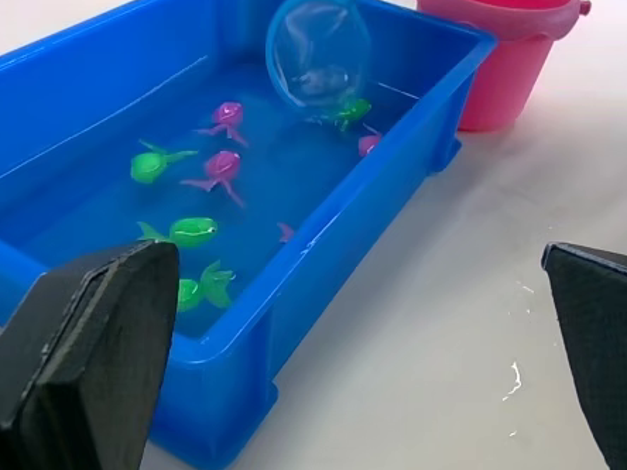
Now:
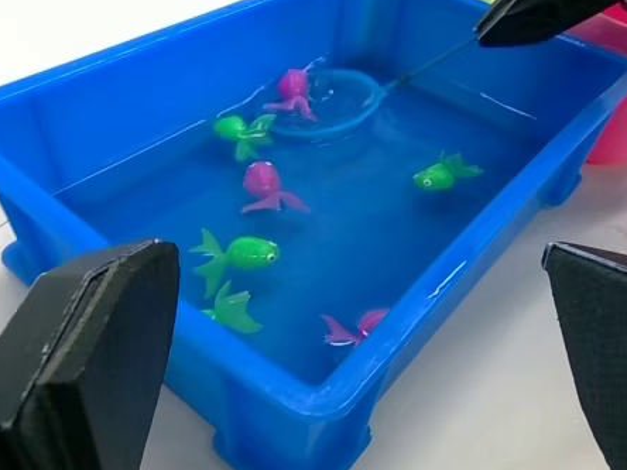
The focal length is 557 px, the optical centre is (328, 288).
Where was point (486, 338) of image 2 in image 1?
[379, 295]
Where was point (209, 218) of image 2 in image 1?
[108, 216]
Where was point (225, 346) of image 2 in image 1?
hidden
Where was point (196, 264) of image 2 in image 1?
hidden
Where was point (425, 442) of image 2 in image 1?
[329, 392]
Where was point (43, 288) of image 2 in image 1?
on the gripper
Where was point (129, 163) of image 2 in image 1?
[22, 171]
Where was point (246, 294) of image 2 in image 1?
hidden
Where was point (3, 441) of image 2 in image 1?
on the gripper
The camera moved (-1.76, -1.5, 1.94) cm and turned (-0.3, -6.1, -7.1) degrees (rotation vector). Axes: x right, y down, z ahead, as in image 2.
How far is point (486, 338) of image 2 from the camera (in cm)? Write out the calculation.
In image 1: (379, 295)
Lens distortion: small
Without the rotation = (379, 295) rotated by (0.3, 6.1, 7.1) degrees = (438, 302)
Disparity in x = 438 − 486 = -48 px
Pixels from centre = 438 − 328 = 110 px
Depth = (focal length × move right − pixels from centre × move ahead) / disparity = (557 × (-1.76) − 110 × 1.94) / (-48) = (-980.32 − 213.4) / (-48) = -1193.72 / (-48) = 24.9 cm
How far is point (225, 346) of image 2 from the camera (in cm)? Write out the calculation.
In image 1: hidden, so can't triangulate
Depth by eye ≈ 14.4 cm
